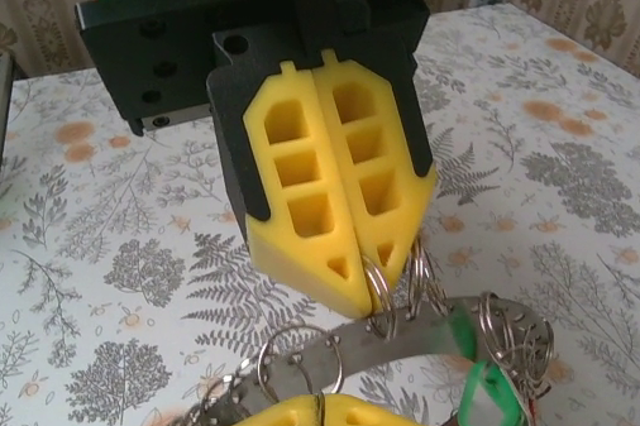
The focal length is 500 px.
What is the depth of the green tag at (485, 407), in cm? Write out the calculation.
Actual size: about 2.0 cm
Edges: (460, 400), (524, 418)
Apparent size = sqrt((524 - 460)^2 + (418 - 400)^2) = 66 px
Distance = focal length * actual size / apparent size = 500 * 2.0 / 66 = 15.2 cm
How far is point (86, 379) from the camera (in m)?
0.31
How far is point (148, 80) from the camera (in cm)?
13.8
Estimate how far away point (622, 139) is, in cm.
49.4
